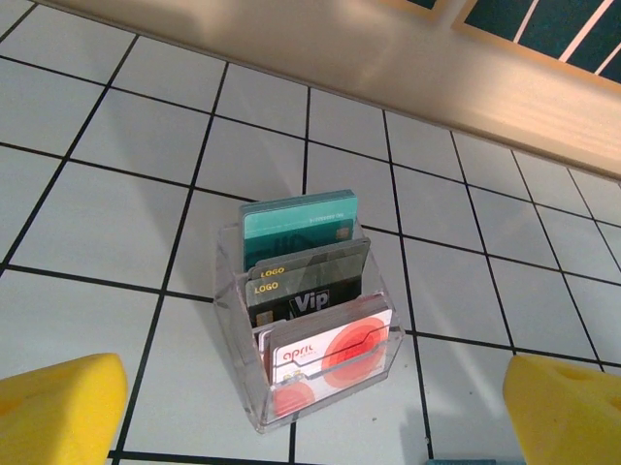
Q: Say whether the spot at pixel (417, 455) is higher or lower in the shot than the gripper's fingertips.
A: Lower
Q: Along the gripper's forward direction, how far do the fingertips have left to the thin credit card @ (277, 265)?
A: 13.1 centimeters
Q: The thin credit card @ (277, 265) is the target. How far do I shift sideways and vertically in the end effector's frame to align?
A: Left: 2.1 centimeters / down: 4.8 centimeters
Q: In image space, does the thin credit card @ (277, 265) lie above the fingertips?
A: Yes
